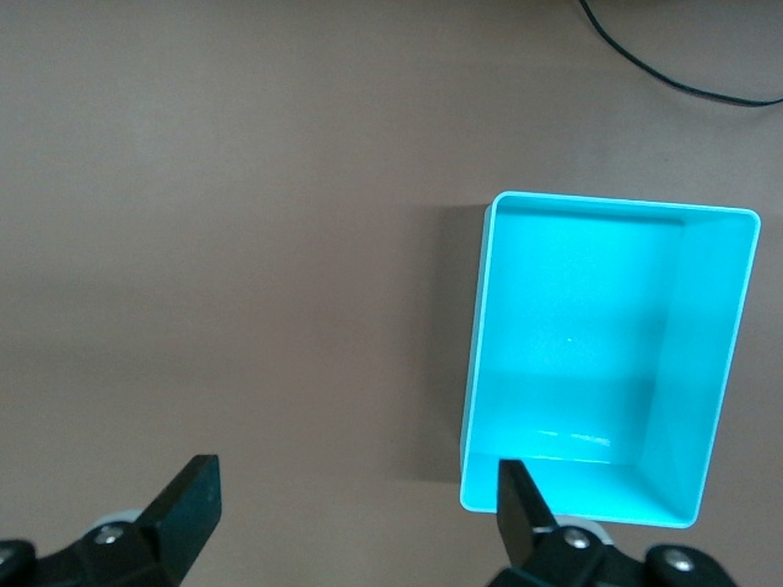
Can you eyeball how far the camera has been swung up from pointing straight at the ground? About 10°
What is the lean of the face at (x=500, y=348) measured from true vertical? About 90°
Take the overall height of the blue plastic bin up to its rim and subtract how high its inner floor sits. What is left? About 3.7 inches
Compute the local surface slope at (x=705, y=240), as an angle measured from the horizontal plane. About 89°
